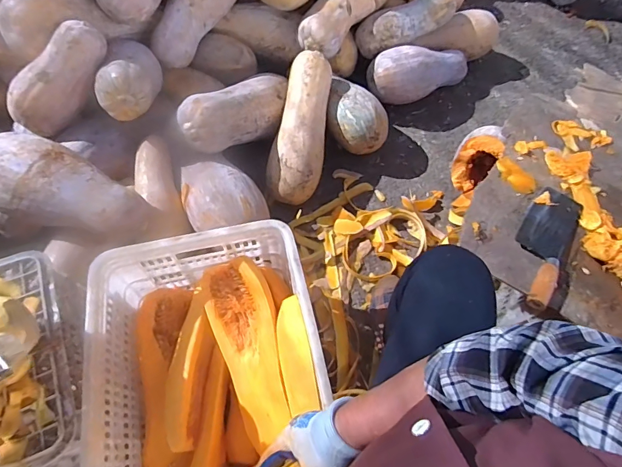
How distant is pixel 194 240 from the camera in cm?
73.6

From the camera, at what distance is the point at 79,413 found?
0.594 meters

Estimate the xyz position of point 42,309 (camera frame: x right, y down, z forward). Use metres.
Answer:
(-0.435, 0.123, 0.655)

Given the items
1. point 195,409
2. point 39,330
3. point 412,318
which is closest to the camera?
point 412,318

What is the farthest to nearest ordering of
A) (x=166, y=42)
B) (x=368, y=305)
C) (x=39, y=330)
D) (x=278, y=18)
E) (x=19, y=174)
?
(x=278, y=18), (x=166, y=42), (x=368, y=305), (x=19, y=174), (x=39, y=330)

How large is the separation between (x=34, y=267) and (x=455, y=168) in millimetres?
1006

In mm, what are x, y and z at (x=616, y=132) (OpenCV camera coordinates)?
(694, -229, 892)

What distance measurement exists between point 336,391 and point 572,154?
28.22 inches

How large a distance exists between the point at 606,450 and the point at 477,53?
1.405 m

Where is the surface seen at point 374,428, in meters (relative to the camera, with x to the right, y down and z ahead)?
(0.066, 0.202, 0.413)

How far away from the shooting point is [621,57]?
60.74 inches

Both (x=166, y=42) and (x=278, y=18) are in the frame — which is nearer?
(x=166, y=42)

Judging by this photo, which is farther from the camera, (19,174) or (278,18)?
(278,18)

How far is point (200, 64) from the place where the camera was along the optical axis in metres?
1.178

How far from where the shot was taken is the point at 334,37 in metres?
1.113

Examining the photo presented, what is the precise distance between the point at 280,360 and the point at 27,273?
18.02 inches

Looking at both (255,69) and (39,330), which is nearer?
(39,330)

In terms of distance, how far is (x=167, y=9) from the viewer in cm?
110.2

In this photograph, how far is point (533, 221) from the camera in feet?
2.490

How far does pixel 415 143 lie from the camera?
1247 mm

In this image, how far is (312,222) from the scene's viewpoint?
43.27 inches

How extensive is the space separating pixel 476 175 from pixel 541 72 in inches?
25.84

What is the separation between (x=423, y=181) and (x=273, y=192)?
1.503 feet
